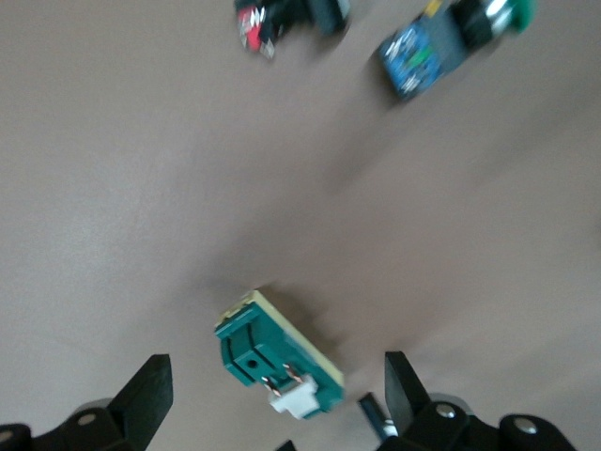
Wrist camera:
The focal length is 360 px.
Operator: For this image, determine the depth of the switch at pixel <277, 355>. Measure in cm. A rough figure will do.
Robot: Close to 27 centimeters.
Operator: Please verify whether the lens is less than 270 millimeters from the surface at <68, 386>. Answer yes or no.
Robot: no
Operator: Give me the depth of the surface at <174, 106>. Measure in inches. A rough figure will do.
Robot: 10 inches.
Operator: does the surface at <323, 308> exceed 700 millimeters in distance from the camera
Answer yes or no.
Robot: no
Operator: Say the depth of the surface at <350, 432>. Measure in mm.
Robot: Looks like 364 millimeters.
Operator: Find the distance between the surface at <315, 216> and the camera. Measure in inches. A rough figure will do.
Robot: Approximately 11 inches.
